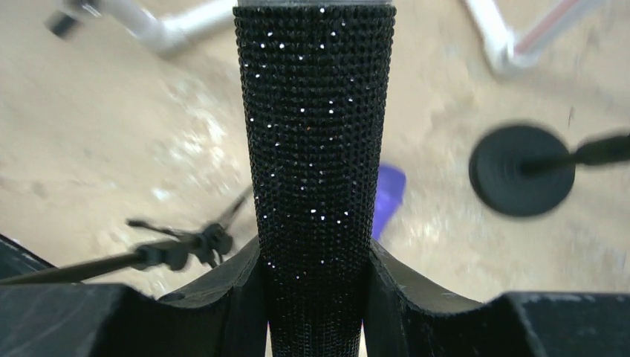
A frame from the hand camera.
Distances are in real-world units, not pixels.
Query: Between the point at (x=311, y=314) and the point at (x=359, y=81), how far is it? Round it.
Result: 7 cm
Query: Tell me if the point at (x=60, y=205) is farther away than the point at (x=311, y=314).
Result: yes
Query: In this picture, how far from the camera is the point at (x=212, y=227)? Round it.
Result: 33 cm
Query: Camera distance of the point at (x=359, y=81)? Round it.
Result: 7 cm
